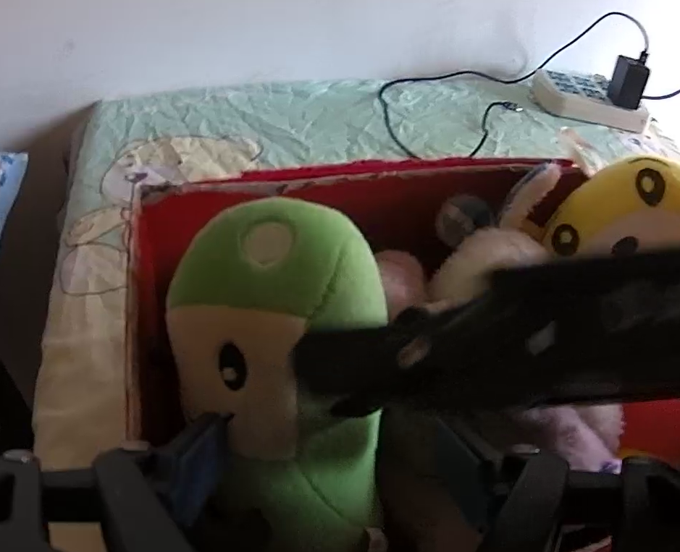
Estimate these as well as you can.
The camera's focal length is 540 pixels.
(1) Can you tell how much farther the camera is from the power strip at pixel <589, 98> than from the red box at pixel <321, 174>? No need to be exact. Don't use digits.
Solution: Thirty-nine centimetres.
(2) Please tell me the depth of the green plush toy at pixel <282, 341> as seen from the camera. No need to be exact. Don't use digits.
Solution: Thirteen centimetres.
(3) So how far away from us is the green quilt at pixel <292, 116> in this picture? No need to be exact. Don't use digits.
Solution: Fifty-six centimetres.
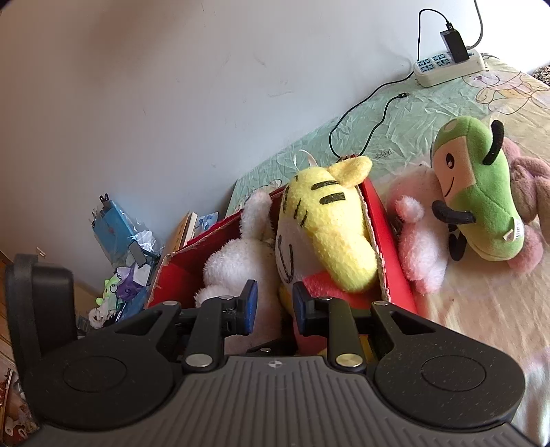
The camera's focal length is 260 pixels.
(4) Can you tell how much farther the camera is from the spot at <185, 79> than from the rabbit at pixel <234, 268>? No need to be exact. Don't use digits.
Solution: Thirty-one centimetres.
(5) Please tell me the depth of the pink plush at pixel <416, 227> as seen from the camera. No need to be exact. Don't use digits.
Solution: Twenty centimetres.
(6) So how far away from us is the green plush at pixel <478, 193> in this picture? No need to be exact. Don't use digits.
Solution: Fifteen centimetres.
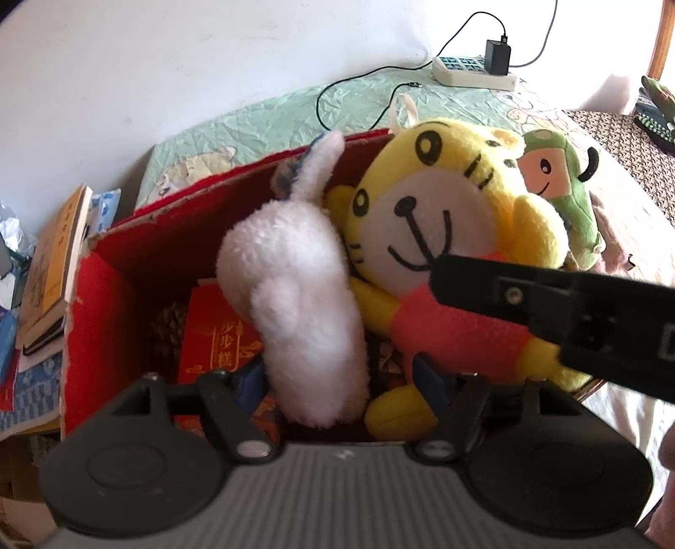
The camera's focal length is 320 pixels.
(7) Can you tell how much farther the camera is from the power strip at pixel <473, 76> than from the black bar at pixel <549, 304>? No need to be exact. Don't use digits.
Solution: Thirty-nine centimetres.
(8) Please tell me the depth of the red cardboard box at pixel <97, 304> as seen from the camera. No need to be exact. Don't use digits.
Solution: Seventeen centimetres.
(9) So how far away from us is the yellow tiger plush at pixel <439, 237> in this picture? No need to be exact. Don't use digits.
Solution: Fourteen centimetres.
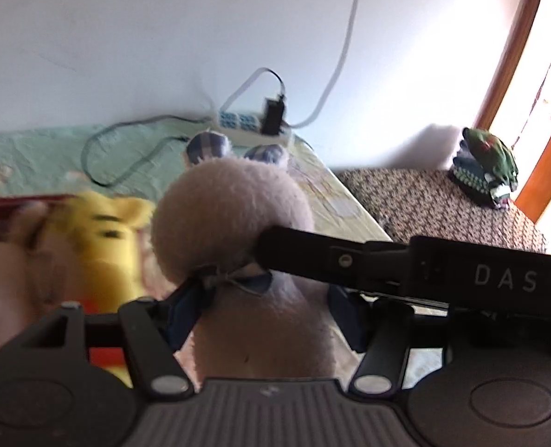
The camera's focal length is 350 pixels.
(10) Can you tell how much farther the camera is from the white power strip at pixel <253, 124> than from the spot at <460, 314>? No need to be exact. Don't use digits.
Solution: Fifty-nine centimetres.
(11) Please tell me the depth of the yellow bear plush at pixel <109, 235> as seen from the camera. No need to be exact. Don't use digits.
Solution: Twenty-one centimetres.
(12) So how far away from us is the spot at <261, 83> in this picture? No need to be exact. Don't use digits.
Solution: Seventy-three centimetres.
